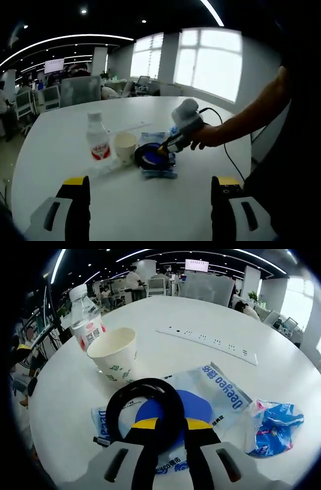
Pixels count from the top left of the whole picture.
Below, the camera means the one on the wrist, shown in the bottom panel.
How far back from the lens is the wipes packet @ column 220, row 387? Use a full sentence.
As far as I can tell, the wipes packet @ column 220, row 387 is 6 inches from the camera.
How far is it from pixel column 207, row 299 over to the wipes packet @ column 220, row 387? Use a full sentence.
As the crow flies, pixel column 207, row 299 to the wipes packet @ column 220, row 387 is 36 inches.
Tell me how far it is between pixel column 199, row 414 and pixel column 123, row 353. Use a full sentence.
Between pixel column 199, row 414 and pixel column 123, row 353, the distance is 5 inches.
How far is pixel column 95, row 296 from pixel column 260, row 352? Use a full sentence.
A straight line from pixel column 95, row 296 to pixel column 260, row 352 would be 224 inches long.
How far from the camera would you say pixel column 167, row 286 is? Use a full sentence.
The distance between the camera and pixel column 167, row 286 comes out to 93 inches.
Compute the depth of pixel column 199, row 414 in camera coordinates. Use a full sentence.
The photo places pixel column 199, row 414 at a depth of 5 inches.
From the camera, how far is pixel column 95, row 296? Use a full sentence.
The photo places pixel column 95, row 296 at a depth of 118 inches.
